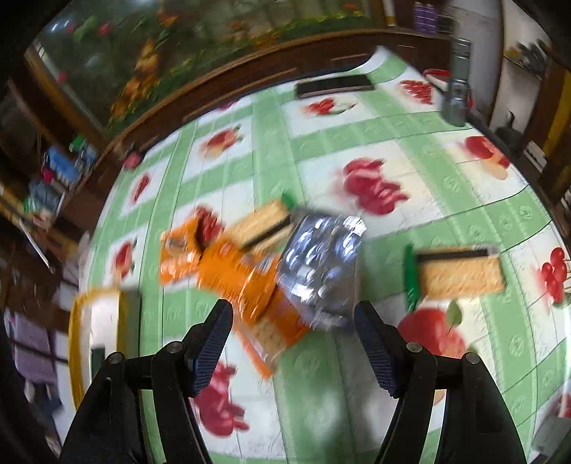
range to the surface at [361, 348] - 15 cm
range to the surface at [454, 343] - 13 cm
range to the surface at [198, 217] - 27 cm
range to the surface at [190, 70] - 85 cm
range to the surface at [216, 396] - 16 cm
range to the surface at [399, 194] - 21 cm
